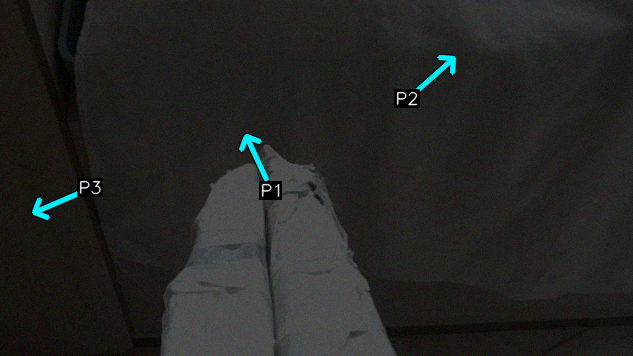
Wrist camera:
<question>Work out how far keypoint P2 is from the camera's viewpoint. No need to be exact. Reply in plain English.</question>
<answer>Depth: 37 cm.</answer>
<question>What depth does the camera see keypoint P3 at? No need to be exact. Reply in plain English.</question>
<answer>41 cm or so.</answer>
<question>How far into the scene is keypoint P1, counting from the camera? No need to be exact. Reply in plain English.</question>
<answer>Its depth is about 38 cm.</answer>
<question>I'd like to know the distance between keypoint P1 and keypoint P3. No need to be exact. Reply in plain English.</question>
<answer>Somewhere around 16 cm.</answer>
